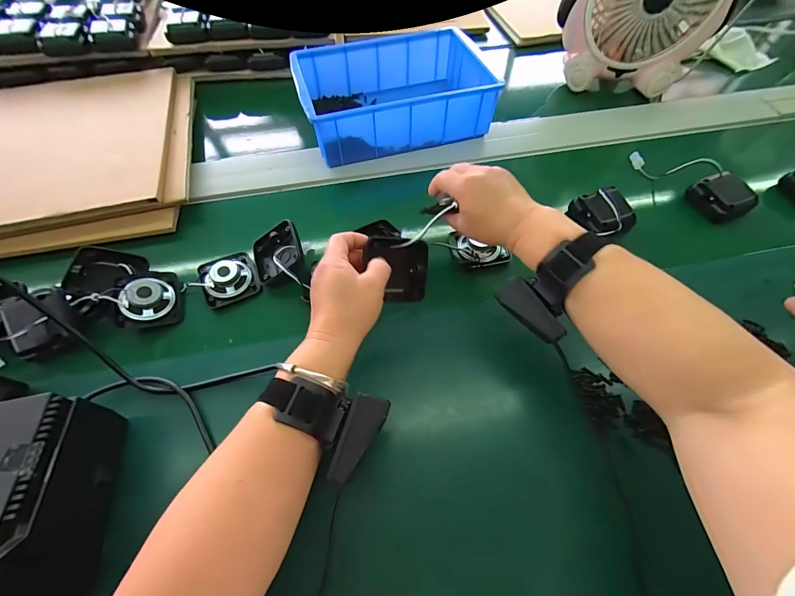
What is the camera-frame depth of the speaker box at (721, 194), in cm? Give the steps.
Edges: (703, 178), (740, 217)
Real span parallel to the image plane ≈ 7.6 cm
Span in pixels = √((740 - 703)² + (217 - 178)²) = 54 px
Focal length ≈ 340 px
Distance from the camera = focal length × real span / span in pixels = 340 × 7.6 / 54 = 47.9 cm
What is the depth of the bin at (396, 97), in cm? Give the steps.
Edges: (307, 119), (502, 81)
Real span parallel to the image plane ≈ 32.6 cm
Span in pixels = √((502 - 307)² + (119 - 81)²) = 199 px
Distance from the camera = focal length × real span / span in pixels = 340 × 32.6 / 199 = 55.7 cm
